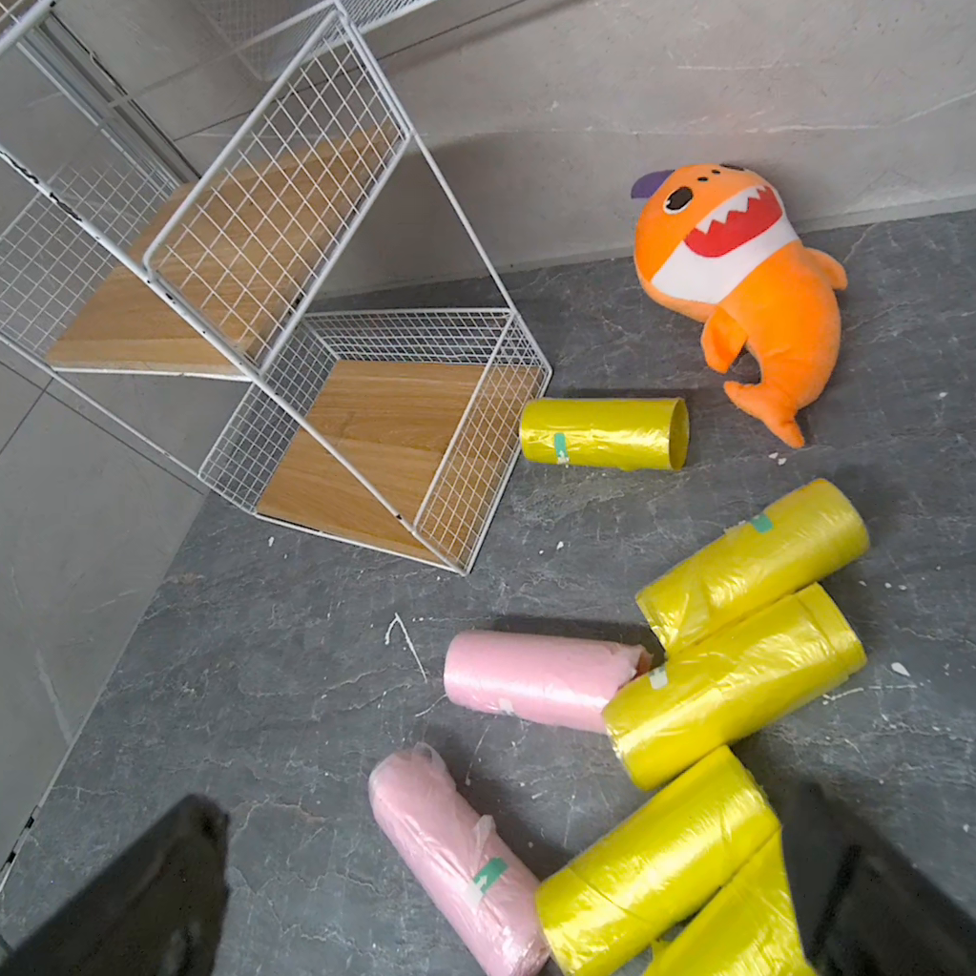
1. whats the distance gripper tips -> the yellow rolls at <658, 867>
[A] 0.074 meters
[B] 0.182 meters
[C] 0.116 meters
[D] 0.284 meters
[D]
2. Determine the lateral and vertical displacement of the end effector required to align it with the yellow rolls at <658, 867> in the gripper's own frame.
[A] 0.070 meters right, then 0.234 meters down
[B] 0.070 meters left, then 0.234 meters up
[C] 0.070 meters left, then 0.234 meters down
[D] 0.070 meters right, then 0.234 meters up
[A]
